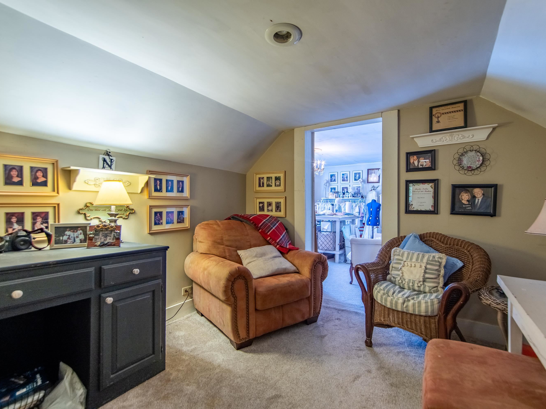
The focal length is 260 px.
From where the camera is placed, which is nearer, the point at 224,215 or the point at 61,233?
the point at 61,233

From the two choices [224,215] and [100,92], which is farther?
[224,215]

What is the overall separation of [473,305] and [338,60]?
7.96 feet

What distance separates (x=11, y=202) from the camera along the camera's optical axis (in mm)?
1712

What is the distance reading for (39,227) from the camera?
1816mm

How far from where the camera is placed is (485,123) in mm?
2303

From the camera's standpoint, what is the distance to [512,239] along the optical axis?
2196 millimetres

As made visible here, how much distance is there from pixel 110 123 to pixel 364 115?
251cm

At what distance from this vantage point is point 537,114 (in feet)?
6.37

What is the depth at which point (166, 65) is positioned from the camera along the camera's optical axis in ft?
5.97

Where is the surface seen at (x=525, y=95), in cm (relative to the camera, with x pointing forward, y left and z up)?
(180, -179, 77)

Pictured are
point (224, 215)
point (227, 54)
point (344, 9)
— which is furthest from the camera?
point (224, 215)

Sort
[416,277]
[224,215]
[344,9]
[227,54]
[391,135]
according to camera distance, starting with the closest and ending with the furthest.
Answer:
[344,9], [227,54], [416,277], [391,135], [224,215]

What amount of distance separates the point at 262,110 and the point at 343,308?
2419 millimetres

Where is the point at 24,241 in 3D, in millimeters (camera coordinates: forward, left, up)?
(1592, 1526, -229)

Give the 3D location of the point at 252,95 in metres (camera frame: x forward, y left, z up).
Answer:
(2.35, 0.18, 1.00)

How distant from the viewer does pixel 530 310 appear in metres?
0.96

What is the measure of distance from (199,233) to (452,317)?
233 cm

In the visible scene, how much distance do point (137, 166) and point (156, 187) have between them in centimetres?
26

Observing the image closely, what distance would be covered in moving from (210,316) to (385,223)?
6.69 feet

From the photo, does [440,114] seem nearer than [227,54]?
No

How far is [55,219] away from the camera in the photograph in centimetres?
190

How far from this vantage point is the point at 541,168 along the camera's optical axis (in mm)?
2097
